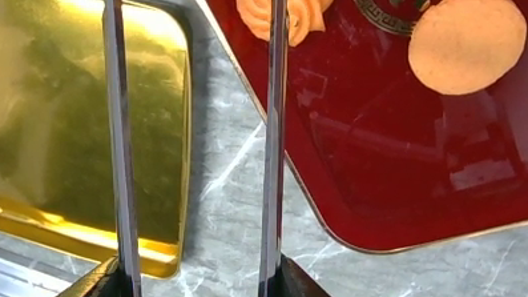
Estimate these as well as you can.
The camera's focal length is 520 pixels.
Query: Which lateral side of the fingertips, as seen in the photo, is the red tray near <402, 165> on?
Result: Right.
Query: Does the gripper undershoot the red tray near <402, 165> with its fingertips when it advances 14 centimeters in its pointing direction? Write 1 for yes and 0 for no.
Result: 0
